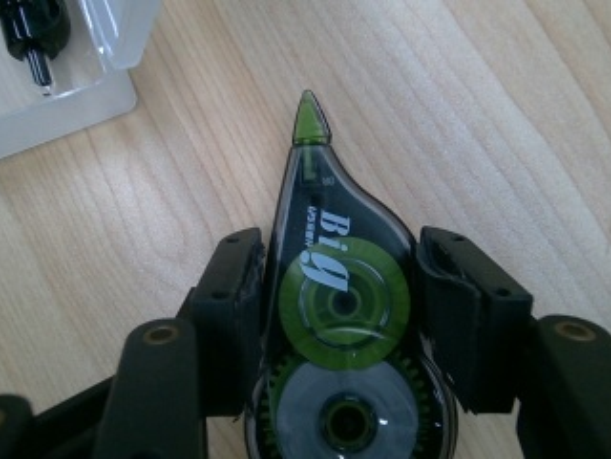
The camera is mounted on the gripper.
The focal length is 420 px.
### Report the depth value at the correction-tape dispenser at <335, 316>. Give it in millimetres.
80 mm.

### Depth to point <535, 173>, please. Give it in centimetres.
11.2 cm.

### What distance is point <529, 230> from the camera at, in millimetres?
111 mm.

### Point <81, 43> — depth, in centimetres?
11.4 cm.

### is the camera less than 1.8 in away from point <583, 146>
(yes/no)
No.

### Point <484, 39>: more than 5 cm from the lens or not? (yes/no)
Yes.

